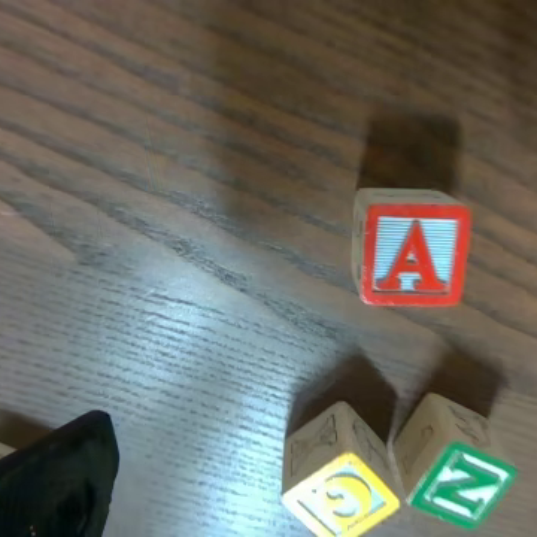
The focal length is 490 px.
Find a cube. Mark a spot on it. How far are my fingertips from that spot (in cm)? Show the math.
Where the fingertips would meet: pixel (334, 440), depth: about 9.5 cm
Cube: pixel (457, 470), depth: about 16.1 cm
Forward = object depth - fingertip depth = 16.1 - 9.5 = 6.6 cm
Right of the fingertips: about 4.0 cm
Down from the fingertips: about 3.4 cm
Straight-line distance = sqrt(forward^2 + right^2 + down^2) = sqrt(6.6^2 + 4.0^2 + 3.4^2) = 8.4 cm
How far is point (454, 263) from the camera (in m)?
0.139
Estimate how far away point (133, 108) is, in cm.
14.9
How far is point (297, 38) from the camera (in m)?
0.147
